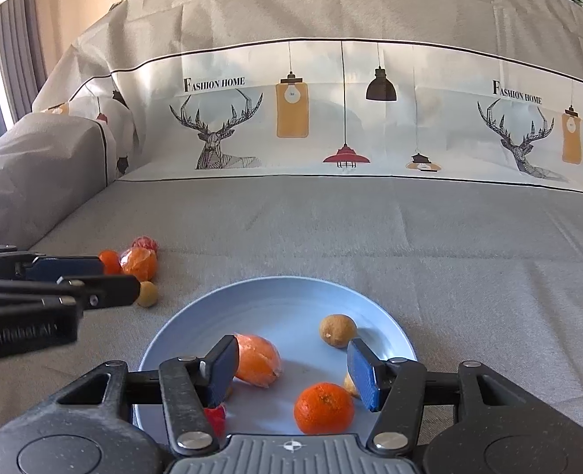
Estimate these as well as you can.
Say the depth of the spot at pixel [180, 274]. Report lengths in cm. about 34.8 centimeters
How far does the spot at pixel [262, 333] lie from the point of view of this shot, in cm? about 26.7 centimeters
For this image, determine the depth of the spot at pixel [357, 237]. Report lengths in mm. about 380 millimeters
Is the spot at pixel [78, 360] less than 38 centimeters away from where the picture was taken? yes
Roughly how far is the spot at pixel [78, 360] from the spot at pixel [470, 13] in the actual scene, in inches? about 31.9 inches
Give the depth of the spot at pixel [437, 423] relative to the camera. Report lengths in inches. about 6.9 inches
